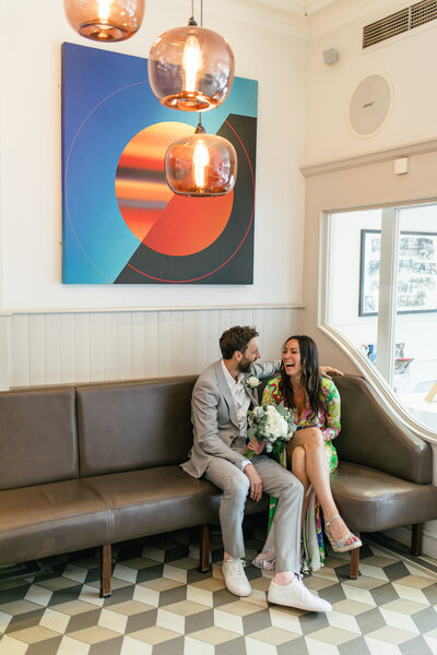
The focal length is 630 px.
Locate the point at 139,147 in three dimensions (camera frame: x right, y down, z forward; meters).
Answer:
(-0.48, -1.08, 3.78)

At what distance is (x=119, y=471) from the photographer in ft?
11.4

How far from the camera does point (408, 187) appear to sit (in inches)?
145

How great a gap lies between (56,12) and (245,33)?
1275 millimetres

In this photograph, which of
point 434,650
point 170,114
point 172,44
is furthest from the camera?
point 170,114

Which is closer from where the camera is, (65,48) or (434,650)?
(434,650)

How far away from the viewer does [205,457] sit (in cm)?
335

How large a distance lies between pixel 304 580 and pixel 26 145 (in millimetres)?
2767

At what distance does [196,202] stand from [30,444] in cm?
180

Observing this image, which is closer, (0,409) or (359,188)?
(0,409)

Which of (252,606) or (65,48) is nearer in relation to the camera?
(252,606)

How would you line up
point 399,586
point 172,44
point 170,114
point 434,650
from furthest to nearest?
1. point 170,114
2. point 399,586
3. point 434,650
4. point 172,44

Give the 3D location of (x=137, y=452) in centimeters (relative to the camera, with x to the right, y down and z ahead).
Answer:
(-46, 71, 354)

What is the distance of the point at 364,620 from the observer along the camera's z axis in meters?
2.86

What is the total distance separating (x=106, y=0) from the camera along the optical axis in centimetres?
166

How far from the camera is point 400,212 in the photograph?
12.6ft

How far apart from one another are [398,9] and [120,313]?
2.45 metres

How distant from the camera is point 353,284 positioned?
4.20 meters

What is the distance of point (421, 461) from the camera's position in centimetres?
346

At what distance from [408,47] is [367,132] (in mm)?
524

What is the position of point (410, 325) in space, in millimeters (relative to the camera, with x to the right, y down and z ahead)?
(1159, -10, 3795)

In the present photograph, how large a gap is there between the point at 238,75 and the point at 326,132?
0.70 metres

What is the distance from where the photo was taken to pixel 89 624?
276cm
